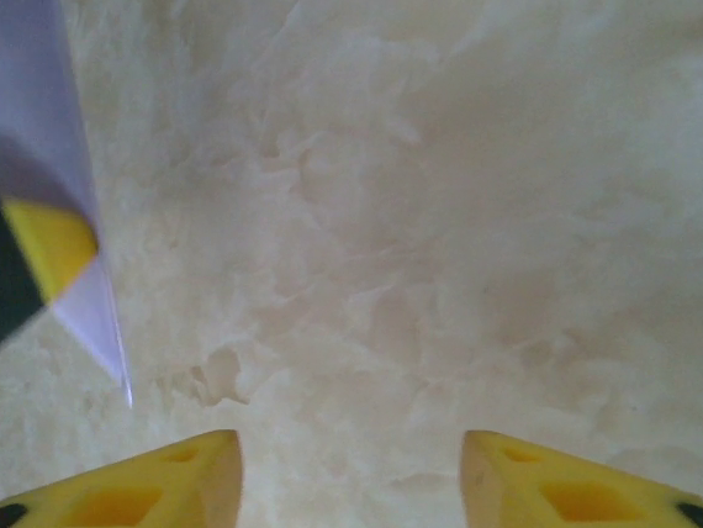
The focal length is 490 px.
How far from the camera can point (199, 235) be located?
0.805 ft

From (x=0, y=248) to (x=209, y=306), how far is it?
0.105m

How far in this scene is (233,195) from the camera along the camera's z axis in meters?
0.229

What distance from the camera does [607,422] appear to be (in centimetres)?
12.6

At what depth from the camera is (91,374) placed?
321 mm

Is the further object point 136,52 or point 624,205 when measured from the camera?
point 136,52

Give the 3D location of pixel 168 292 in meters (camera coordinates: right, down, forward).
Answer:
(-0.100, 0.016, 0.263)

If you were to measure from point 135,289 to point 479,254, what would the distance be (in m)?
0.216

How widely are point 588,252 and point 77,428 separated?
34.6 centimetres

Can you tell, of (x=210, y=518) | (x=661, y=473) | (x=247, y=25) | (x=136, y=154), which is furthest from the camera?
(x=136, y=154)

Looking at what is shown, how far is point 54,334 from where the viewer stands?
14.26 inches

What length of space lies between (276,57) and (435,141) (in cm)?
9.3

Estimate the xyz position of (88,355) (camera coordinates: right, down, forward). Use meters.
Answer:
(-0.178, 0.062, 0.324)

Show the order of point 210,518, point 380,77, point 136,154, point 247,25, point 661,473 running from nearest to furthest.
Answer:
point 210,518 < point 661,473 < point 380,77 < point 247,25 < point 136,154

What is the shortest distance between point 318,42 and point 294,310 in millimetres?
109

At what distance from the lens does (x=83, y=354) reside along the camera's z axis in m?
0.330

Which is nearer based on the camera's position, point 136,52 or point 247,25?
point 247,25

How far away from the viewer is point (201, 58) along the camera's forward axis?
0.816ft

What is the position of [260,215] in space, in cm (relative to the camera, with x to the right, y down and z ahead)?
(-4.0, -2.2, 21.5)

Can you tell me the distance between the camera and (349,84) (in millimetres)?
185

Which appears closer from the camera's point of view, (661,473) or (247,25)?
(661,473)

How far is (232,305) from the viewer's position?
0.743ft

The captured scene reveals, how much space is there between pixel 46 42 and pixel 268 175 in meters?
0.093
